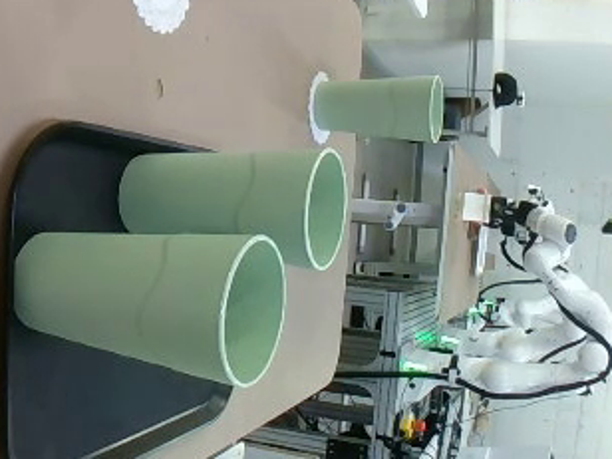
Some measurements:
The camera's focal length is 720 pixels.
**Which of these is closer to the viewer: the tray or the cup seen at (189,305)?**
That would be the cup.

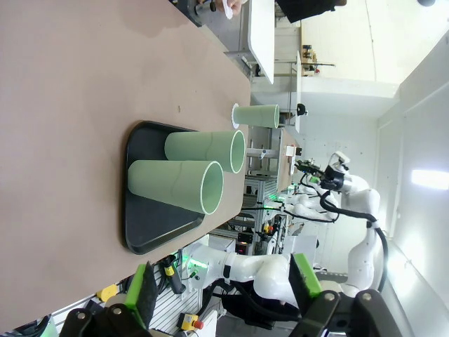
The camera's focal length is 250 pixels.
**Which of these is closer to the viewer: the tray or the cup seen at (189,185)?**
That would be the cup.

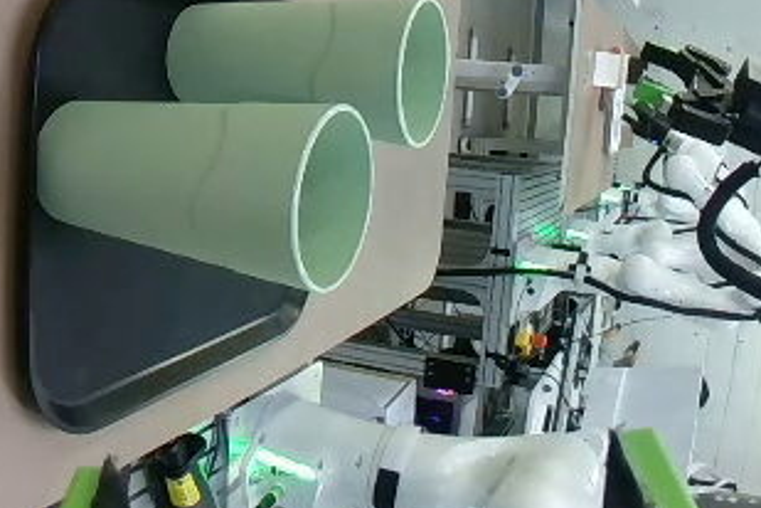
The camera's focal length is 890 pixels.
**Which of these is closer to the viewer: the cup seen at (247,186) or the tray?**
That would be the cup.

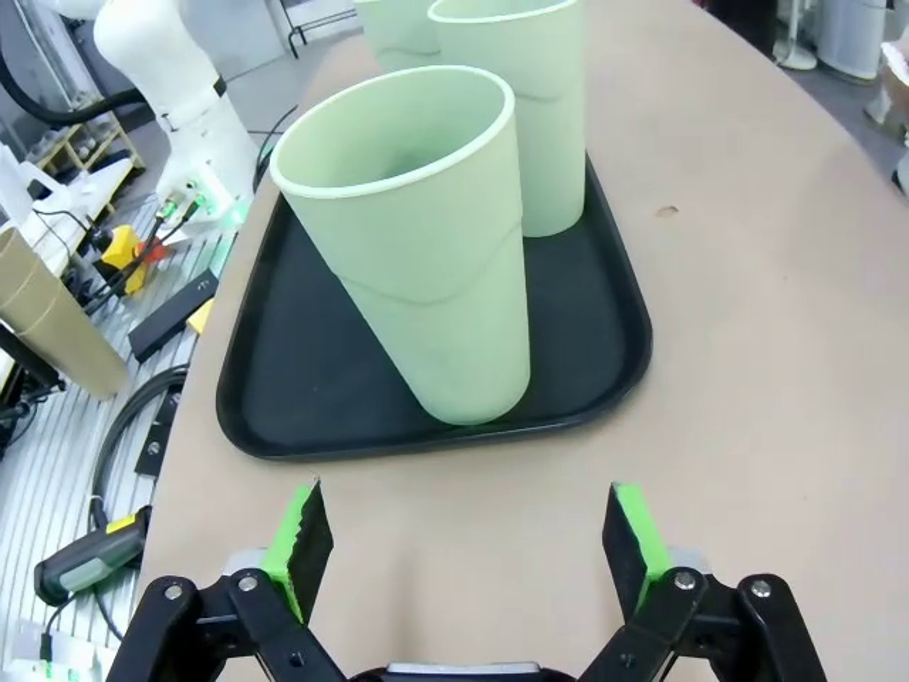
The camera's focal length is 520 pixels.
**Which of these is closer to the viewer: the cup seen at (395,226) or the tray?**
That would be the cup.

